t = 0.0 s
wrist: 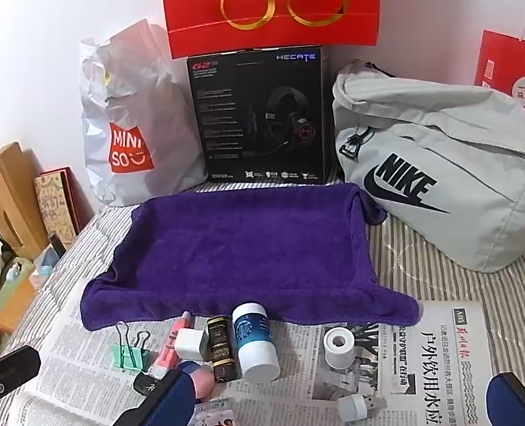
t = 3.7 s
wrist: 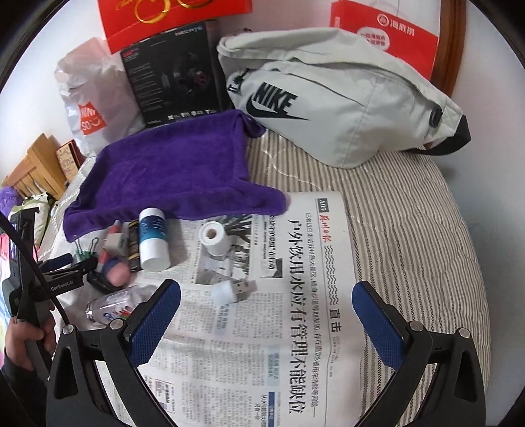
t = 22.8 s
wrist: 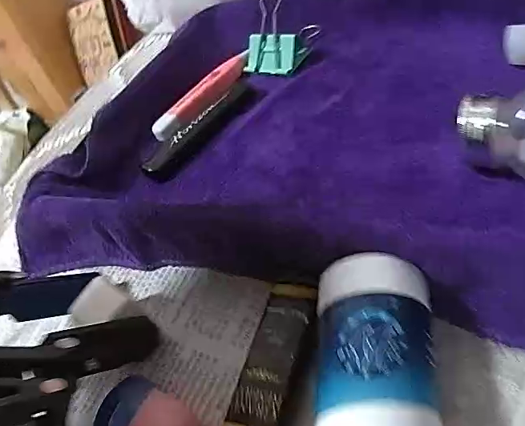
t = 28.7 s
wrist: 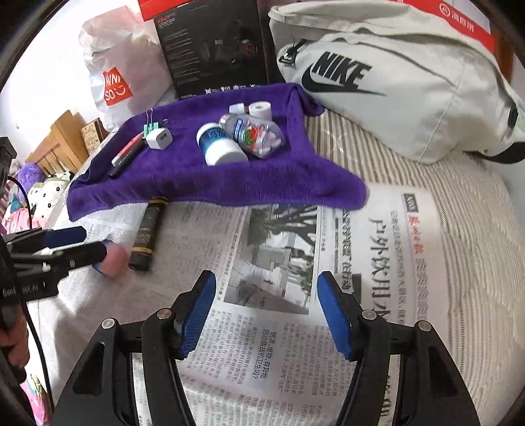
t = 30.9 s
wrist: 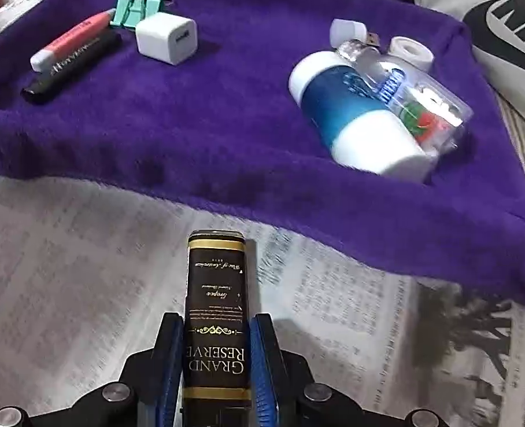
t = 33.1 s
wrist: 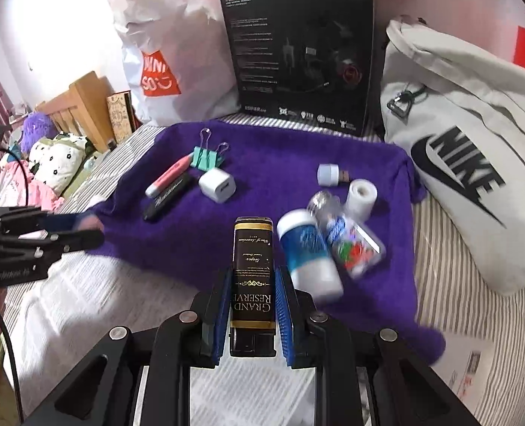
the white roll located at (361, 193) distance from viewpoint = 20.6 centimeters
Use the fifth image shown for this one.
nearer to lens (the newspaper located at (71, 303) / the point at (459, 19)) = the newspaper located at (71, 303)
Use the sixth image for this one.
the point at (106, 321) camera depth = 17.9 centimeters
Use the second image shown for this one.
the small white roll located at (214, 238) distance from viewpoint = 20.4 centimeters
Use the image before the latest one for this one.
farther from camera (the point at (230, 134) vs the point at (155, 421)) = the point at (230, 134)
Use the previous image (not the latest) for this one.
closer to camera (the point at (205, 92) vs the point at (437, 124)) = the point at (437, 124)
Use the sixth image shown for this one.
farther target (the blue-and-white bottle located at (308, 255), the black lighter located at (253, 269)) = the blue-and-white bottle
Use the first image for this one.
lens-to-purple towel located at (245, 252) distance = 45.0 centimeters
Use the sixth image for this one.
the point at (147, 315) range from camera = 18.5 centimeters
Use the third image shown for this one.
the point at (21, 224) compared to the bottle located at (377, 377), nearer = the bottle located at (377, 377)
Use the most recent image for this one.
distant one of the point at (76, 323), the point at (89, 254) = the point at (89, 254)
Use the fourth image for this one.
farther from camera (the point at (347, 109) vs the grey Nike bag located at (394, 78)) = the point at (347, 109)
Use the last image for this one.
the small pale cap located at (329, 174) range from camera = 23.9 centimeters
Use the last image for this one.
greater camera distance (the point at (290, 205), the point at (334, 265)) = the point at (290, 205)
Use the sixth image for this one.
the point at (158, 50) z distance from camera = 23.5 centimeters
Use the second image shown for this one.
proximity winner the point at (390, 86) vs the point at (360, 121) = the point at (390, 86)
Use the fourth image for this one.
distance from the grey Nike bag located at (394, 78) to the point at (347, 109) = 8.7 centimeters
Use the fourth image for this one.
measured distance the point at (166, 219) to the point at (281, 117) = 20.0 centimeters
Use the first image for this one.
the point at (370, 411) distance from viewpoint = 25.2 centimeters
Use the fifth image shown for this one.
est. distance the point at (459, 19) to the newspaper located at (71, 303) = 33.4 centimeters
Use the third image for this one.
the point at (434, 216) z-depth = 18.3 centimeters
